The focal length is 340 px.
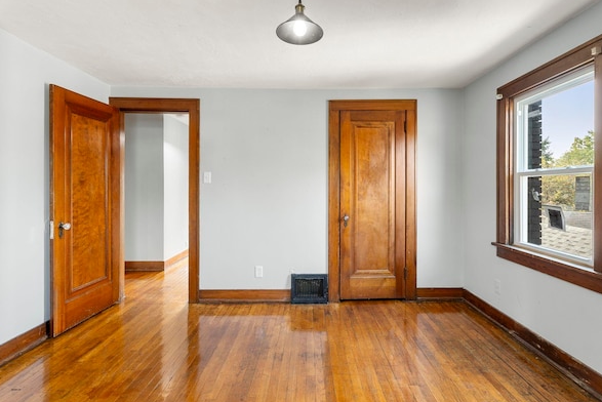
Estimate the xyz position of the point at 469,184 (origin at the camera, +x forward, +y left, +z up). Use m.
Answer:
(3.72, -1.85, 0.19)

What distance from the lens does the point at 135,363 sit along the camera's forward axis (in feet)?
8.33

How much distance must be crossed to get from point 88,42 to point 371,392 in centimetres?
325

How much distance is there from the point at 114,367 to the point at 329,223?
2.33 metres

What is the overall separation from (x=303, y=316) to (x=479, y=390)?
67.4 inches

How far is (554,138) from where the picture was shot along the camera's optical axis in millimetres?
2561

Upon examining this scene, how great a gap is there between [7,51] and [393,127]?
3440mm

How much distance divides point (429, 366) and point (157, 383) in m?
1.84

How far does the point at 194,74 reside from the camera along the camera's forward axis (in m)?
3.42

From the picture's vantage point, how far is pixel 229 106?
3.87m

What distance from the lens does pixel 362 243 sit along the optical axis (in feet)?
12.7

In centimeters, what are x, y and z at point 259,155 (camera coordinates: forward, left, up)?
(388, 46, 51)

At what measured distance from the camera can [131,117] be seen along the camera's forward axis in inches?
215

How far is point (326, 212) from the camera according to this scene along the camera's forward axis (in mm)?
3879

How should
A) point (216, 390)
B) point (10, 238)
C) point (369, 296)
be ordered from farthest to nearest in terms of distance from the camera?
point (369, 296), point (10, 238), point (216, 390)

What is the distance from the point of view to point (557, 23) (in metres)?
2.29

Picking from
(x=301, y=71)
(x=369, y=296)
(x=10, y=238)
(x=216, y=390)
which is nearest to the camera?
(x=216, y=390)

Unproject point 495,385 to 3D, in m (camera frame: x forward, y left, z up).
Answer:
(2.18, -1.25, -1.18)

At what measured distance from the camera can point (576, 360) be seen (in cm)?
222

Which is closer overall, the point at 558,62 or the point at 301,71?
the point at 558,62

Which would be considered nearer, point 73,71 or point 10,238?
point 10,238

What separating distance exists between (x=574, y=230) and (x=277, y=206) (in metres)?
2.68

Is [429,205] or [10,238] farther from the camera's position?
[429,205]
